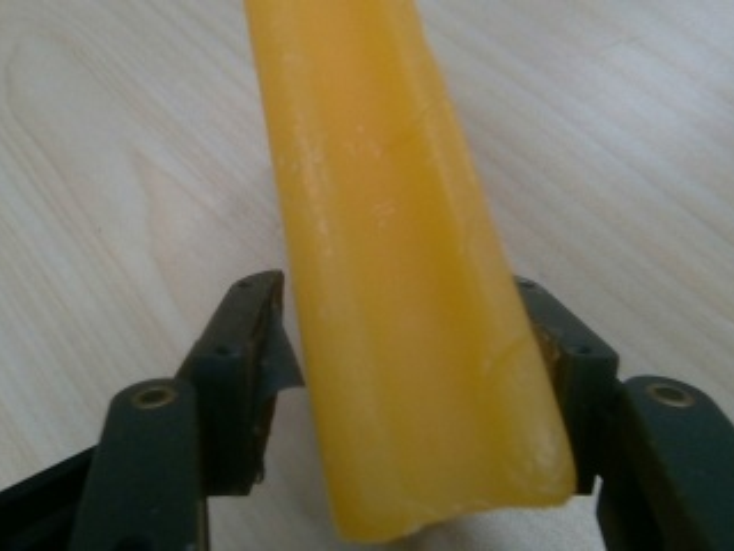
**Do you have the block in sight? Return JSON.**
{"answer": true}

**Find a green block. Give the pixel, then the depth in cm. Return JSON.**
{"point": null, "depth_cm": null}

